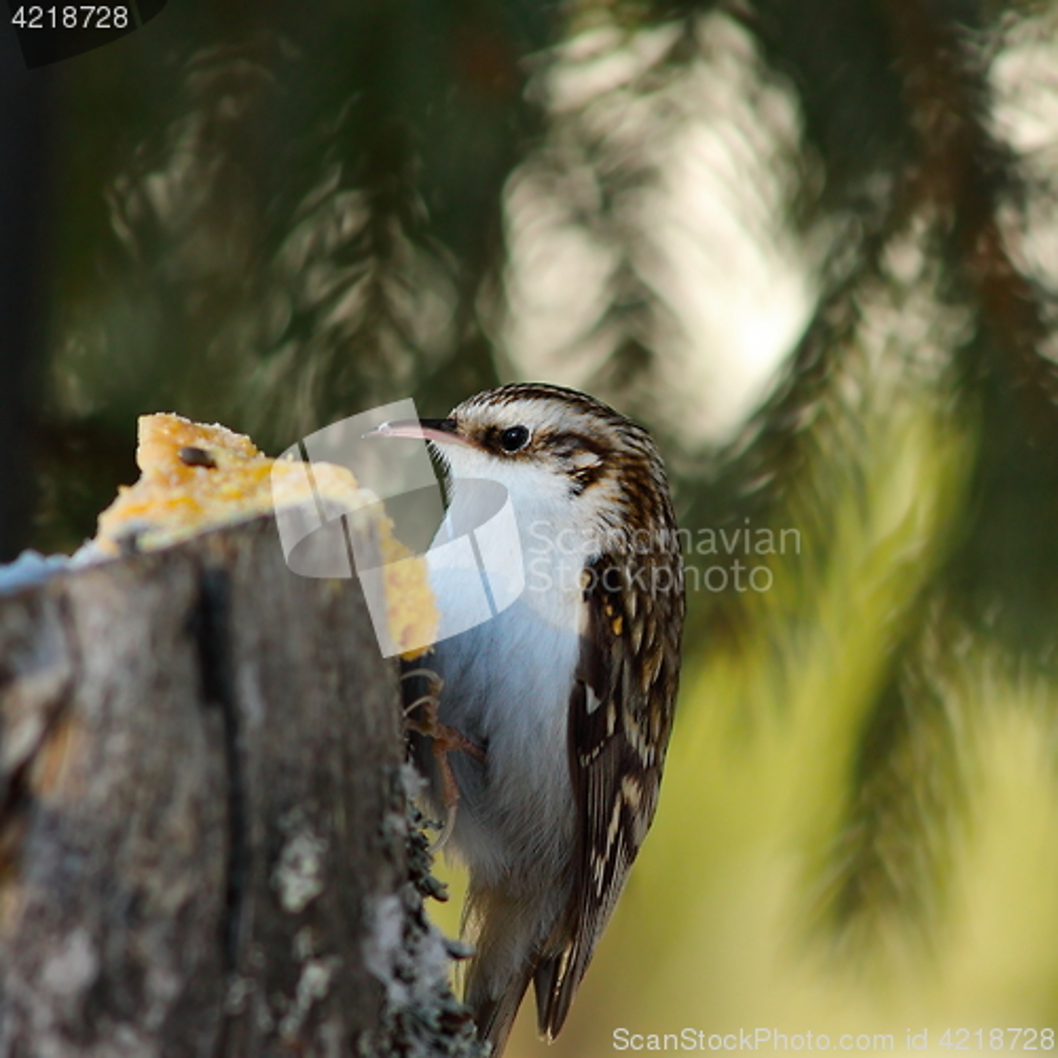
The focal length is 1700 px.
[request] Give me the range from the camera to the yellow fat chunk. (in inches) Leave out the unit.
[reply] 9.1
